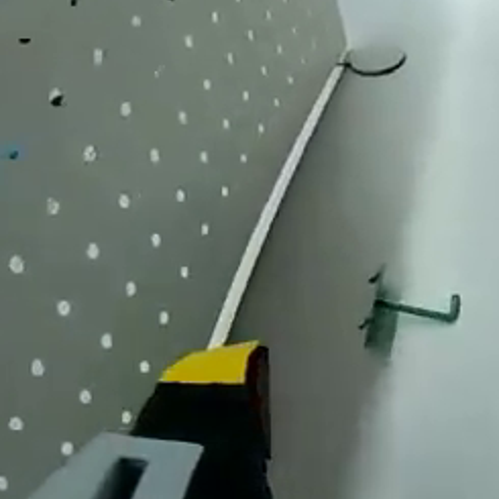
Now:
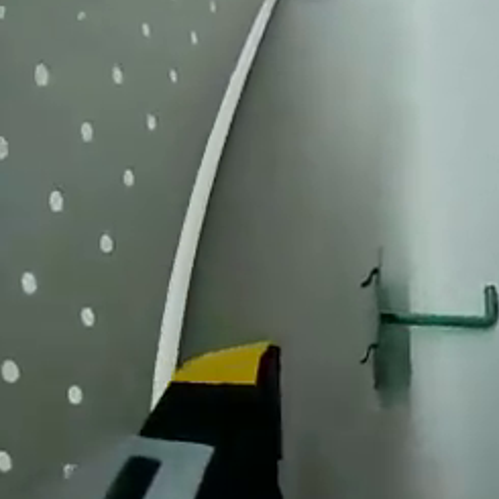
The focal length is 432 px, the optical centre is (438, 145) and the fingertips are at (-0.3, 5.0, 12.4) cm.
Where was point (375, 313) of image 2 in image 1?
[373, 299]
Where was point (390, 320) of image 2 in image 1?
[383, 305]
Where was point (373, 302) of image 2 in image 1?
[374, 292]
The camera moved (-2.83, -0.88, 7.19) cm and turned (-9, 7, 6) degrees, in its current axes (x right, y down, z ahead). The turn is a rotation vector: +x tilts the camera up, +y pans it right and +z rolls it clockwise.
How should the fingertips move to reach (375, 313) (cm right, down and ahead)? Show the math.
Match in image 1: (373, 299)
Lens distortion: noticeable, but triangulation still works here
Corrected for the turn = (373, 299) rotated by (9, -7, -6) degrees = (335, 237)
Disparity in y = 237 − 313 = -76 px
Pixels from centre = 237 − 145 = 92 px
Depth = (focal length × move down − pixels from centre × move ahead) ÷ disparity = (432 × (-0.88) − 92 × 7.19) ÷ (-76) = (-380.16 − 661.48) ÷ (-76) = -1041.64 ÷ (-76) = 13.7 cm
Right of the camera ≈ -2.1 cm
Down from the camera ≈ 5.7 cm
From the fingertips = (right, down, depth) − fingertips = (-2.1, 5.7, 13.7) − (-0.3, 5.0, 12.4) = (-1.8, 0.7, 1.3) cm
Would the fingertips close on that exact spot? maybe
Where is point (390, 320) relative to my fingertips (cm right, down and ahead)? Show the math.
Match in image 1: (383, 305)
Lens distortion: noticeable, but triangulation still works here
Corrected for the turn = (383, 305) rotated by (9, -7, -6) degrees = (345, 241)
Disparity in y = 241 − 320 = -79 px
Pixels from centre = 241 − 145 = 96 px
Depth = (focal length × move down − pixels from centre × move ahead) ÷ disparity = (432 × (-0.88) − 96 × 7.19) ÷ (-79) = (-380.16 − 690.24) ÷ (-79) = -1070.4 ÷ (-79) = 13.5 cm
Right of the camera ≈ -1.6 cm
Down from the camera ≈ 5.9 cm
From the fingertips = (right, down, depth) − fingertips = (-1.6, 5.9, 13.5) − (-0.3, 5.0, 12.4) = (-1.3, 0.9, 1.1) cm
Would the fingertips close on that exact spot? maybe
